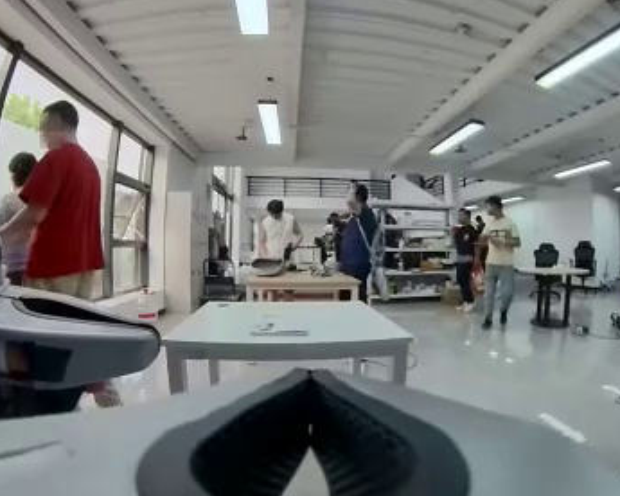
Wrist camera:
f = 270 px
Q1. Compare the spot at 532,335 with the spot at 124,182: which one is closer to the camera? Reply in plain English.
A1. Closer: the spot at 532,335

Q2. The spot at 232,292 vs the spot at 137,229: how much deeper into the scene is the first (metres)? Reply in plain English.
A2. The spot at 232,292 is farther by 0.81 m.

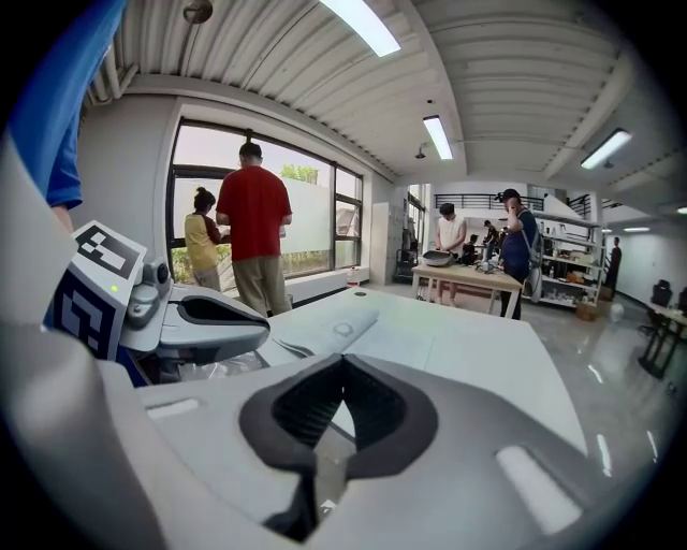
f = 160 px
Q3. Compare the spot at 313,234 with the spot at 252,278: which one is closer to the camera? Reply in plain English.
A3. Closer: the spot at 252,278

